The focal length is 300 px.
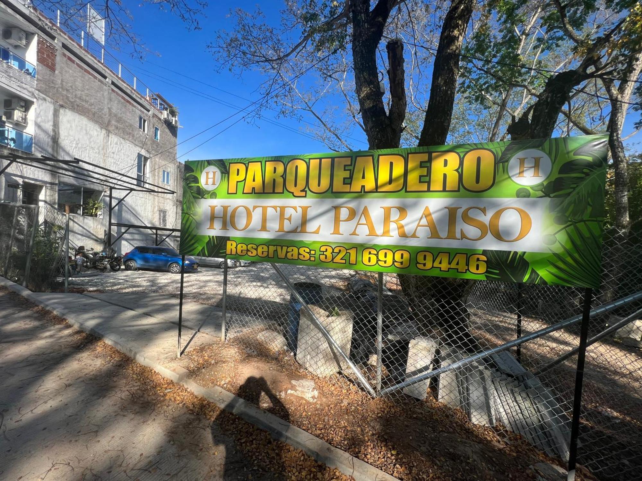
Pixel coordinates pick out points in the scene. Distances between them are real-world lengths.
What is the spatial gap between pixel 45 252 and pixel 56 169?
7.39 meters

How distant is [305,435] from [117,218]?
65.7 feet

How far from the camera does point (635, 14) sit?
5.50m

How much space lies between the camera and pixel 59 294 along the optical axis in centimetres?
701

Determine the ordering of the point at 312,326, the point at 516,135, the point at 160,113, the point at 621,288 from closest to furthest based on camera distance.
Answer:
the point at 312,326
the point at 516,135
the point at 621,288
the point at 160,113

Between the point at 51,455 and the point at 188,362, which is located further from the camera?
the point at 188,362

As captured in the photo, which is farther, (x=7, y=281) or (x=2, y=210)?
(x=2, y=210)

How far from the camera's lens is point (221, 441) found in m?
2.55

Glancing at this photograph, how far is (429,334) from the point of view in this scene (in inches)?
160

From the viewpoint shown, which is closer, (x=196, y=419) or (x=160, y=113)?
(x=196, y=419)

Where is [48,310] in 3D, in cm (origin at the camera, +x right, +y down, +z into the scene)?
(-526, 135, 576)

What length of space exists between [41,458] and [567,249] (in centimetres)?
430

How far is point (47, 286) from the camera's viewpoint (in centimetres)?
762

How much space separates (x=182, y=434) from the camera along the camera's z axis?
2609 mm

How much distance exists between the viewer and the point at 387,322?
14.1 ft

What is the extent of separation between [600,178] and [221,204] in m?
3.56

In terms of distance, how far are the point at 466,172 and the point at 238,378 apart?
3.11m

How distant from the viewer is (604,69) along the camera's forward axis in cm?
611

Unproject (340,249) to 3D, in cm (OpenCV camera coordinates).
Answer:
(19, 9, 300)

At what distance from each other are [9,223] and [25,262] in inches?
77.5

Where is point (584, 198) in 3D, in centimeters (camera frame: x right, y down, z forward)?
(194, -31, 220)

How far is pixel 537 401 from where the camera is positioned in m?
2.91

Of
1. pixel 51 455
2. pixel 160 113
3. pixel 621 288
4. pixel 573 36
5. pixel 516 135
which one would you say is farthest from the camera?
pixel 160 113
